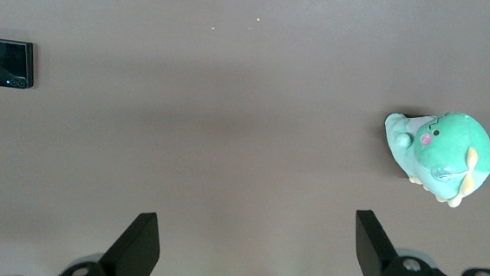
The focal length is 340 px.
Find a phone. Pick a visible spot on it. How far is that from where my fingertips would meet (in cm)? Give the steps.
Where the fingertips would meet: at (257, 217), depth ≈ 16.4 cm
Phone: at (16, 54), depth ≈ 59.1 cm
Forward = object depth - fingertip depth = 59.1 - 16.4 = 42.7 cm
Right of the fingertips ≈ -45.8 cm
Down from the fingertips ≈ -13.2 cm
Straight-line distance = √(forward² + right² + down²) = √(42.7² + (-45.8)² + (-13.2)²) = 64.0 cm
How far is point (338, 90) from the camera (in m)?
0.61
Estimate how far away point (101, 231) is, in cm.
67.5
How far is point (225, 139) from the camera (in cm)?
63.0
